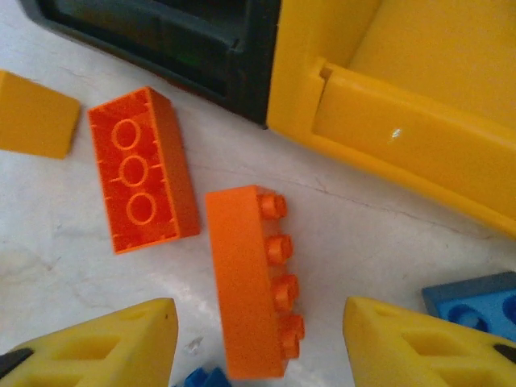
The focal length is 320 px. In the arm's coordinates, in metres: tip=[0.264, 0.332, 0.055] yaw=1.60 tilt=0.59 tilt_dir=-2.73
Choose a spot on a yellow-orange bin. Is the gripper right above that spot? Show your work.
Yellow-orange bin: at (403, 129)
Spot straight below the gripper: (267, 304)
Offset right in the picture ≈ 0.040 m
Offset up in the picture ≈ 0.050 m
Picture right, in the arm's axes = (cos(yaw), sin(yaw)) = (cos(1.60), sin(1.60)) = (-0.029, 1.000)
Picture up, in the arm's axes = (-sin(yaw), cos(yaw)) = (-1.000, -0.029)
Move = offset right × picture right + offset up × picture up = 0.040 × (-0.029, 1.000) + 0.050 × (-1.000, -0.029) = (-0.051, 0.039) m
Goal = tip + move = (0.264, 0.332) + (-0.051, 0.039) = (0.213, 0.371) m
Distance to move = √((-0.051)² + 0.039²) = 0.064 m
Lined up (within 0.02 m)? 0.064 ≥ 0.02, so no
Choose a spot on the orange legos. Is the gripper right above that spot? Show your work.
Orange legos: at (250, 278)
Spot straight below the gripper: (267, 304)
Offset right in the picture ≈ -0.006 m
Offset up in the picture ≈ 0.008 m
Picture right, in the arm's axes = (cos(yaw), sin(yaw)) = (cos(1.60), sin(1.60)) = (-0.029, 1.000)
Picture up, in the arm's axes = (-sin(yaw), cos(yaw)) = (-1.000, -0.029)
Move = offset right × picture right + offset up × picture up = -0.006 × (-0.029, 1.000) + 0.008 × (-1.000, -0.029) = (-0.008, -0.006) m
Goal = tip + move = (0.264, 0.332) + (-0.008, -0.006) = (0.256, 0.326) m
Distance to move = √((-0.008)² + (-0.006)²) = 0.010 m
Lined up (within 0.02 m)? 0.010 < 0.02, so yes
